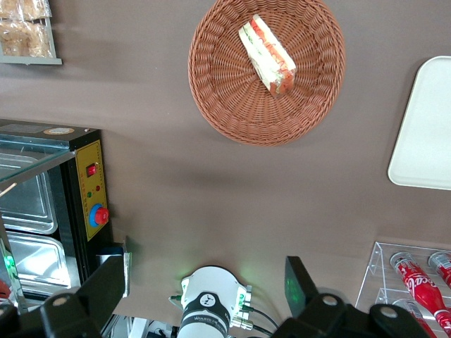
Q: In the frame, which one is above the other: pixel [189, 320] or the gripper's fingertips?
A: The gripper's fingertips
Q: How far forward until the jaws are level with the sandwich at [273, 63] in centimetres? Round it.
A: 32 cm
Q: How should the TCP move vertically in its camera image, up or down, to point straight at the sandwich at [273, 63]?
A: Up
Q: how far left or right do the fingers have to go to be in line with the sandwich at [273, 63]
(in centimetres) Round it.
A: Right 9 cm
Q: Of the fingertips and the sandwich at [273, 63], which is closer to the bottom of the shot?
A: The fingertips
